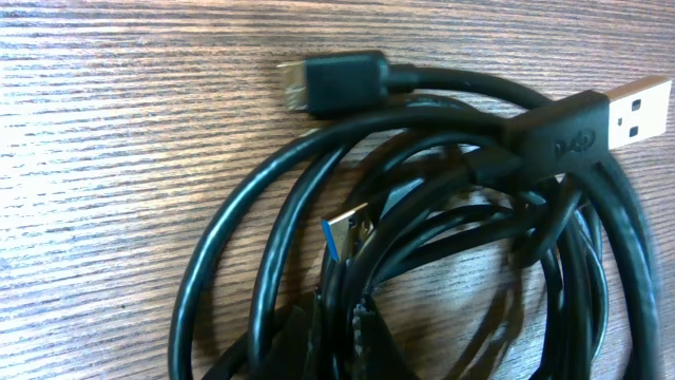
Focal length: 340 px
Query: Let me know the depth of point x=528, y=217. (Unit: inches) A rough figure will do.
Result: approx. 4 in
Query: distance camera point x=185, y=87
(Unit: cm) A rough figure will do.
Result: approx. 8 cm
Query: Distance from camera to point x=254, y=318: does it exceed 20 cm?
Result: no
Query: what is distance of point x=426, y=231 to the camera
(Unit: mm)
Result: approx. 97 mm
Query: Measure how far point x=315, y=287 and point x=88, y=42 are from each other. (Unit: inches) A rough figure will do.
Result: approx. 3 in
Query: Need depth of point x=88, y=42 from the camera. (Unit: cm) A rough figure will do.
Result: approx. 8 cm
